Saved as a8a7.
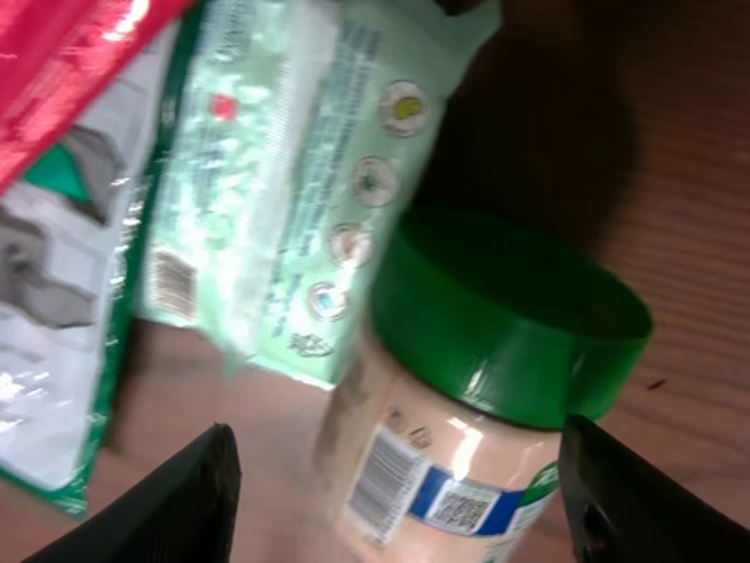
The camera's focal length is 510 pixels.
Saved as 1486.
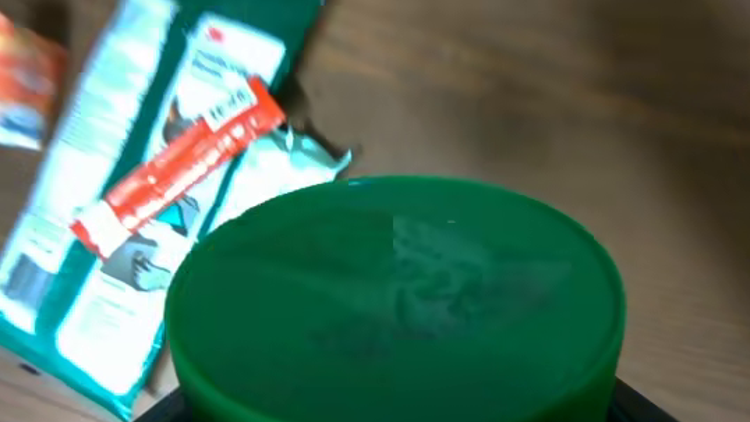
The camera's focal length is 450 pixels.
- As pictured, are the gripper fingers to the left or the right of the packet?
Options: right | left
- right
